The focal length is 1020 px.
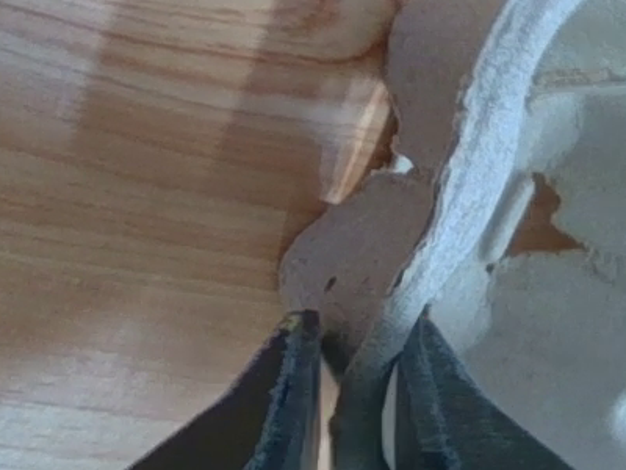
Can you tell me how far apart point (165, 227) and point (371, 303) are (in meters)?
0.040

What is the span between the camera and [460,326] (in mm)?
189

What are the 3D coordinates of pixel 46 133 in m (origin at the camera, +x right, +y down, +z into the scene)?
(-0.036, -0.014, 0.138)

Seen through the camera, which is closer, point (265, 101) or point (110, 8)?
point (110, 8)

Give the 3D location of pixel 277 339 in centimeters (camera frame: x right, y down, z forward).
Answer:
(-0.4, 1.3, 13.3)

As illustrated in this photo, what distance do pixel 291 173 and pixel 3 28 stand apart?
5.4 cm

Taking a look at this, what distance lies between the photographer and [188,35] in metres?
0.147

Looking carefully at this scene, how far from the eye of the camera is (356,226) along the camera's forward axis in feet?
0.511

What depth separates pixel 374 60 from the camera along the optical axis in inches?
6.74

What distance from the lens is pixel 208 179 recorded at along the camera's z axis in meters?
0.157

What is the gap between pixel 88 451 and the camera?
6.26 inches

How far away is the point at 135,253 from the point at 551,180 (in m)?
0.079

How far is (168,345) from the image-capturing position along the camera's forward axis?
16.2cm

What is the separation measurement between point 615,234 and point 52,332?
0.100 m

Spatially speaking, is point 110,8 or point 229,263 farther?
point 229,263

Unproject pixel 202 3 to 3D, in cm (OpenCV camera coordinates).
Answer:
(-1.6, -3.3, 14.7)

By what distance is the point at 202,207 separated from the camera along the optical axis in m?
0.158

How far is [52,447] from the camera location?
0.507 ft

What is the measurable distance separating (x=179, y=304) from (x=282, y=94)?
3.7cm

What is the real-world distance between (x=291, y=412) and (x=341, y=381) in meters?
0.026

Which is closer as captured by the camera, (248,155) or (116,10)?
(116,10)
